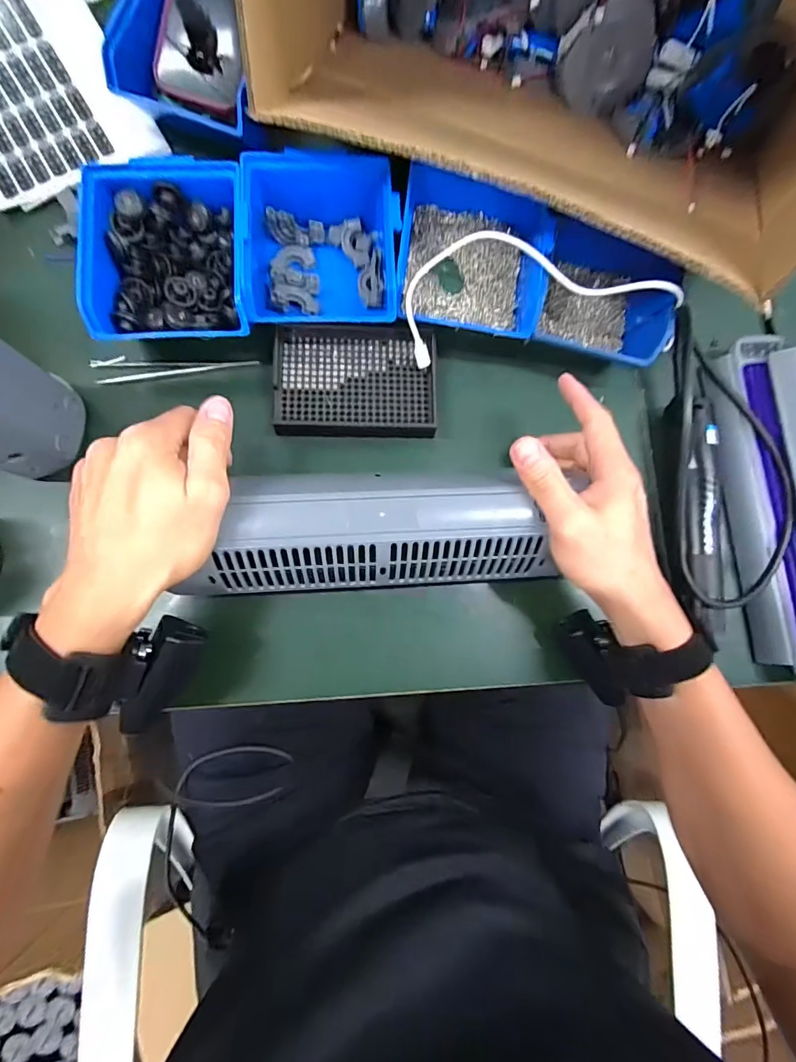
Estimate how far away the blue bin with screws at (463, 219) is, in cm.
37.5
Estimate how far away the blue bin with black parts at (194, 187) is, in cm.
35.2
